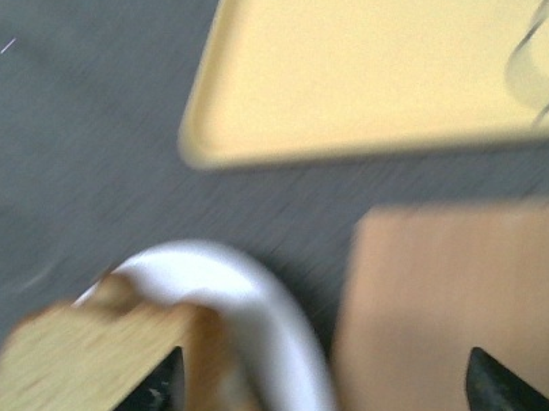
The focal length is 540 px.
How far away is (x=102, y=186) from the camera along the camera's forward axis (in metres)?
0.376

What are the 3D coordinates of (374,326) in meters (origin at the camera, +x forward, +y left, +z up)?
(0.188, -0.035, -0.042)

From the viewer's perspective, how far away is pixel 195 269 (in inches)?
10.12

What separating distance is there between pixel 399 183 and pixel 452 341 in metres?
0.073

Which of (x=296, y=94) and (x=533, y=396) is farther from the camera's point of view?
(x=296, y=94)

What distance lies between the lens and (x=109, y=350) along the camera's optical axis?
0.671 ft

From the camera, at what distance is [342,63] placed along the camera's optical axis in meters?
0.265

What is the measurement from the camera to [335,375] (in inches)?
7.51

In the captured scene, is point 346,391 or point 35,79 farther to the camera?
point 35,79

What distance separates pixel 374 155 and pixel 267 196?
6.0 cm

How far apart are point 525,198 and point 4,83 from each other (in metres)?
0.531

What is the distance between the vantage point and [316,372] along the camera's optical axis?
0.624ft

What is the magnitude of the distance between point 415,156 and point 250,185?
0.302ft

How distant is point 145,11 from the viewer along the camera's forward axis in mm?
415

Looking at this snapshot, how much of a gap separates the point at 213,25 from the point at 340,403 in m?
0.235

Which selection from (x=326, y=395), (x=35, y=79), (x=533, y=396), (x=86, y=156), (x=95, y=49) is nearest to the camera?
(x=533, y=396)

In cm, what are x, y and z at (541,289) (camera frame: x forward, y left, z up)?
(15.8, -7.9, -2.5)

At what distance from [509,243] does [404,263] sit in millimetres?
36

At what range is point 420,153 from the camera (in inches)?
8.55

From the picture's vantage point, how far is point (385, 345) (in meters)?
0.182

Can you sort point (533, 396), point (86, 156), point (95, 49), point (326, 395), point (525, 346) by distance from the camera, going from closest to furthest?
point (533, 396), point (525, 346), point (326, 395), point (86, 156), point (95, 49)

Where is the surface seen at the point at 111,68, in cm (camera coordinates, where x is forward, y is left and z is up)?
(42.3, 12.6, 10.5)

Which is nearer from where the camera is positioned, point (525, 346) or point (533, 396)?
point (533, 396)
